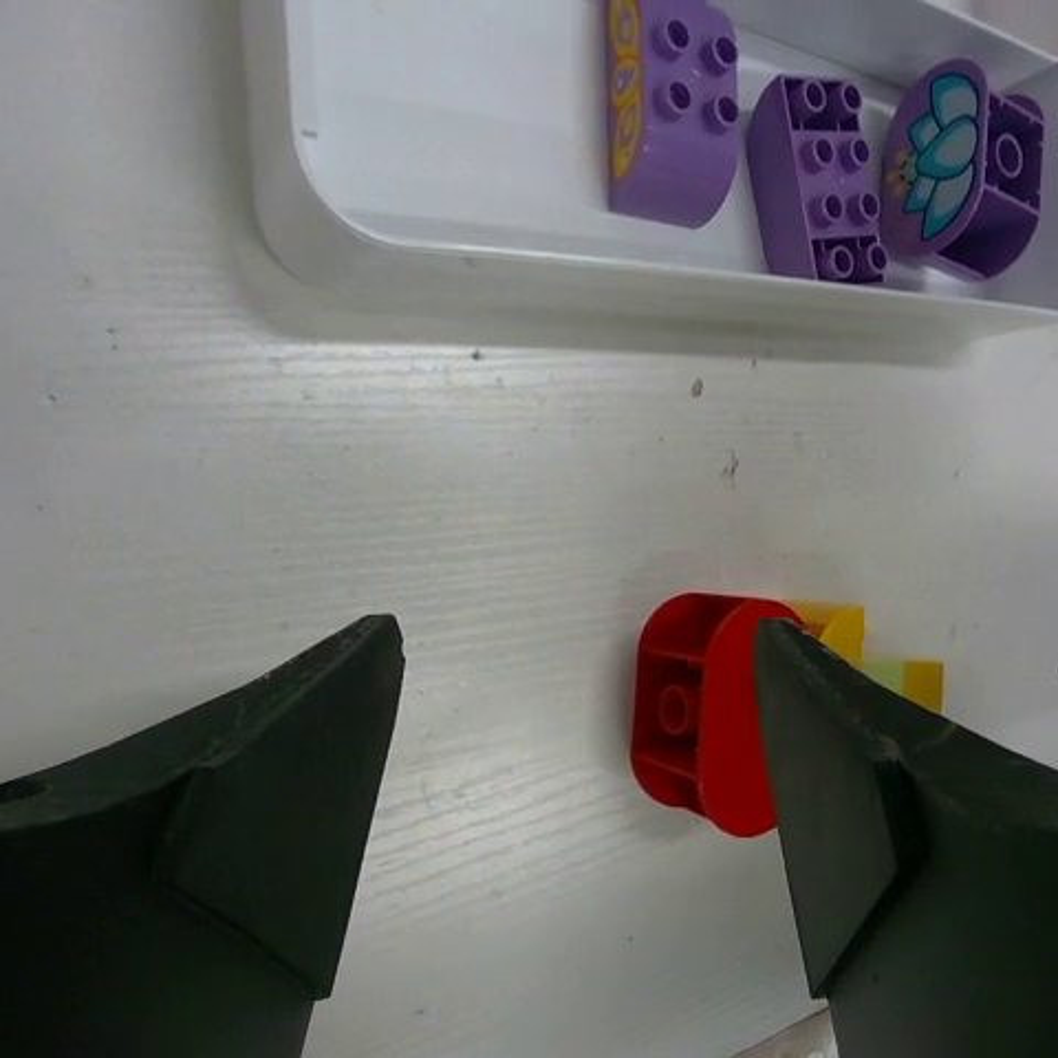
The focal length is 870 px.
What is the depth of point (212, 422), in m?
0.186
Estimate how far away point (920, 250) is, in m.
0.275
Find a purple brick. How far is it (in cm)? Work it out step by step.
Pixel: (673, 100)
Endpoints: (610, 115), (737, 113)
Apparent size = √((737 − 610)² + (115 − 113)²) = 127 px
Actual size ≈ 3.5 cm
Distance = focal length × actual size / apparent size = 870 × 3.5 / 127 = 24.0 cm
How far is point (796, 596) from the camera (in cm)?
27.9
